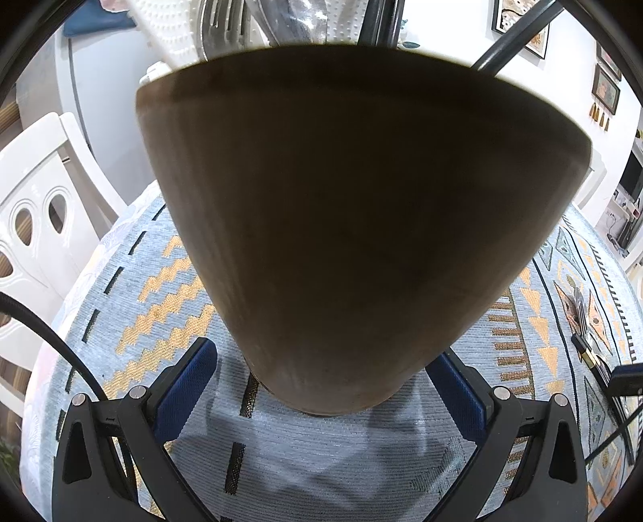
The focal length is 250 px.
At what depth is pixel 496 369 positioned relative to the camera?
11.7cm

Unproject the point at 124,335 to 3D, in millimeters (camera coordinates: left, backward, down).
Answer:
(128, -124, 38)

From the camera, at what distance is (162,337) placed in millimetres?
127

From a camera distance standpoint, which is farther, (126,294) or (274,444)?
(126,294)

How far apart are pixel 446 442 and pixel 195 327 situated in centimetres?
15.5

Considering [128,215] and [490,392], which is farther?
[128,215]

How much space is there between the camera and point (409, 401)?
0.114m

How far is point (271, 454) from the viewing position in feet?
0.303

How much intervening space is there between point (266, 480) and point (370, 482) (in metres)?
0.046

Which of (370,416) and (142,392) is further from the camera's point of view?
(370,416)

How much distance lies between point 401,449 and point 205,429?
96 mm

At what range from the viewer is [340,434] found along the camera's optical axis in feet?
0.322

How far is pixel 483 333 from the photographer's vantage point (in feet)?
0.436

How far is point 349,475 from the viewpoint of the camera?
8.4 cm

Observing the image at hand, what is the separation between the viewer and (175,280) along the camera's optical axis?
0.157 m

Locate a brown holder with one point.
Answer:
(361, 224)

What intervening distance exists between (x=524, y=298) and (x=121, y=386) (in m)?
0.285

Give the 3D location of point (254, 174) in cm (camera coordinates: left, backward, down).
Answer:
(1.1, -3.9, -1.7)
